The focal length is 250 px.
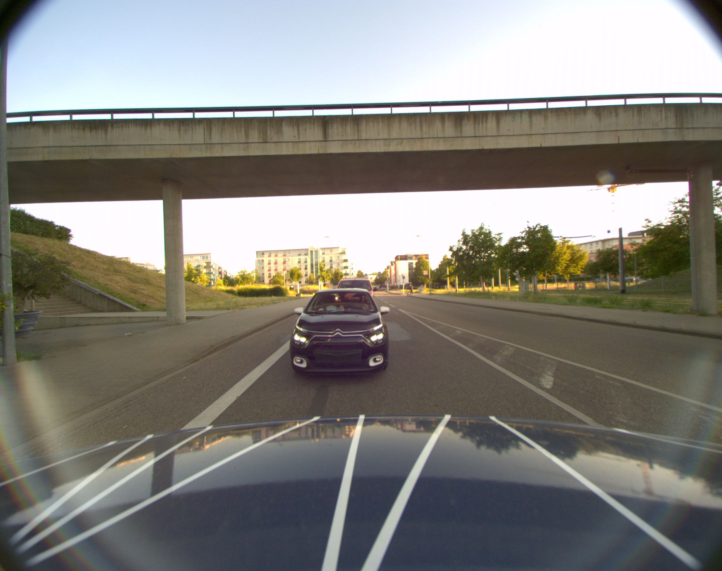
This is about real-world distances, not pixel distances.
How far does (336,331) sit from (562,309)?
1462 centimetres

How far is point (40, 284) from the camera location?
8.68m

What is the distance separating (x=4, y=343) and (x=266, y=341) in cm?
488

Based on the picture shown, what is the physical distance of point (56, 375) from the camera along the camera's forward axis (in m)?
4.82

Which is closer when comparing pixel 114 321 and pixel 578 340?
pixel 578 340

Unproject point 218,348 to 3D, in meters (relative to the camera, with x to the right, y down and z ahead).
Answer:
(-3.67, 1.53, 6.46)

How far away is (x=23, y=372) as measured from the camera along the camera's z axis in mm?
4905

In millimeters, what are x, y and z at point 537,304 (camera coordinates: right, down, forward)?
(11462, 1042, 16618)

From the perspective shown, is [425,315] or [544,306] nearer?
[425,315]

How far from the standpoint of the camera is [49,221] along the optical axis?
19.3 m

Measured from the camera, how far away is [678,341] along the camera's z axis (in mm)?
6970

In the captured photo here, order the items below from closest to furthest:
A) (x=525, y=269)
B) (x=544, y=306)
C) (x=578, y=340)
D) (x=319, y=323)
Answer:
1. (x=319, y=323)
2. (x=578, y=340)
3. (x=544, y=306)
4. (x=525, y=269)

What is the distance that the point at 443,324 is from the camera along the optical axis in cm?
1009

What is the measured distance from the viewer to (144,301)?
16.5 m

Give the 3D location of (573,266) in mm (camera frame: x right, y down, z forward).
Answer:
(39509, -4125, 47512)

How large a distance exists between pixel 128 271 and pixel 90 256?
7.93 feet

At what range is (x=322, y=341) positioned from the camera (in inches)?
153

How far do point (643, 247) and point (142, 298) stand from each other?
4103 cm

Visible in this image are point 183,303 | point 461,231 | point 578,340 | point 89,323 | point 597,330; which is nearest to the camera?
point 578,340

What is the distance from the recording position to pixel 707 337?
693 centimetres

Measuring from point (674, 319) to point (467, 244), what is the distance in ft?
64.3

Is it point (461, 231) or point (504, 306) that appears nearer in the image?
point (504, 306)

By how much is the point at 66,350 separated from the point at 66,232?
22.1m
